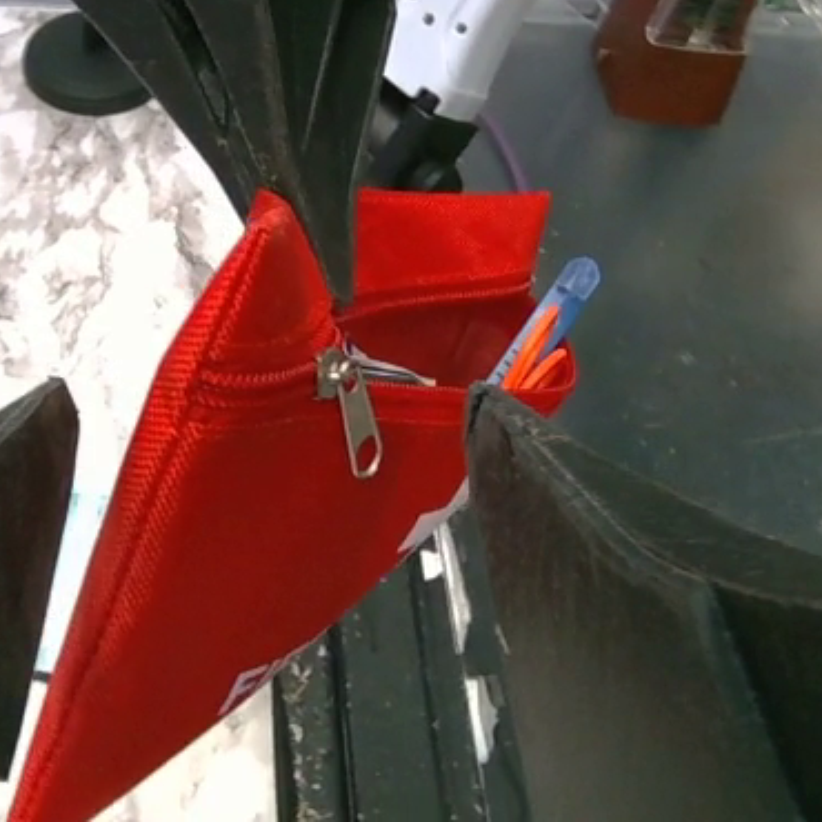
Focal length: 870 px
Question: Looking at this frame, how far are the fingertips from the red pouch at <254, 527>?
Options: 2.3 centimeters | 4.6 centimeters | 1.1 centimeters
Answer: 2.3 centimeters

